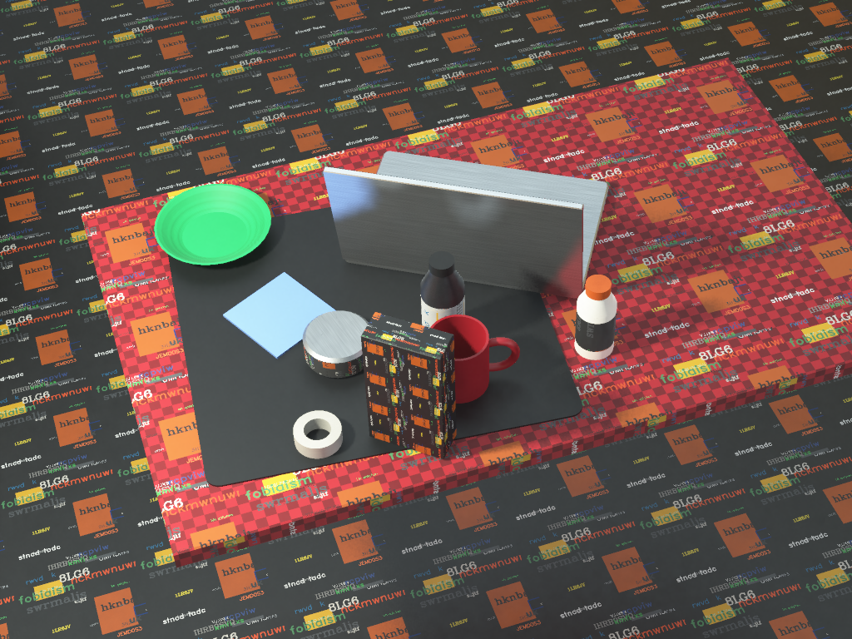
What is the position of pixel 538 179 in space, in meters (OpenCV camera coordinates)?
(0.150, -0.186, 2.132)

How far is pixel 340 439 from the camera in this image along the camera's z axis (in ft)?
6.060

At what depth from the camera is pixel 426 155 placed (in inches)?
86.34

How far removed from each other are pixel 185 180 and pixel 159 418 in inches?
56.45

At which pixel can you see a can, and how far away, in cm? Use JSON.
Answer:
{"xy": [334, 344], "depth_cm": 191.3}

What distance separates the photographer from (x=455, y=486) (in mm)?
1841

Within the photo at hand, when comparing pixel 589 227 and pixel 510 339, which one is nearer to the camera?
pixel 510 339

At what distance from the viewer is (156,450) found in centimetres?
186.0

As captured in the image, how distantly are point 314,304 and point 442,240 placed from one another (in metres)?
0.183

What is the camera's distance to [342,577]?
2.603 meters

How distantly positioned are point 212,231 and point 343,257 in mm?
184

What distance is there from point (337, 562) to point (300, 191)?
0.739 meters

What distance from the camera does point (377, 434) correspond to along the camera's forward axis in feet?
6.076

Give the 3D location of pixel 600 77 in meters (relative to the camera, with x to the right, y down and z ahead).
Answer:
(0.374, -0.519, 3.442)

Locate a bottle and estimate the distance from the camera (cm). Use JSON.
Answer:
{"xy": [596, 319], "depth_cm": 188.0}

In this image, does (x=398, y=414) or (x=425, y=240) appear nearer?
(x=398, y=414)

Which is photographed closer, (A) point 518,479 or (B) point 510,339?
(B) point 510,339

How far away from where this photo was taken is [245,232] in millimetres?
2091

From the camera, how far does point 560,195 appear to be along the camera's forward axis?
6.923 feet
